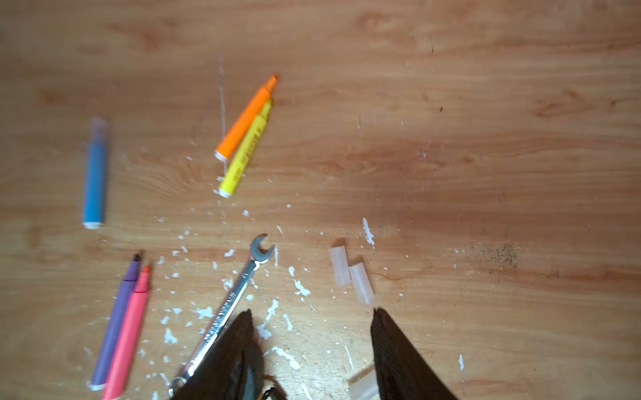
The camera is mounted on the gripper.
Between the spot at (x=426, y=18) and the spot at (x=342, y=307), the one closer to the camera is the spot at (x=342, y=307).
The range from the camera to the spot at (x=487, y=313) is two hundred seventeen millimetres.
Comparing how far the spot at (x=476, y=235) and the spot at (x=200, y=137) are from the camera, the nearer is the spot at (x=476, y=235).
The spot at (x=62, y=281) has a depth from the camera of two hundred sixty-two millimetres.
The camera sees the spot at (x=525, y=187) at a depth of two hundred thirty-eight millimetres.
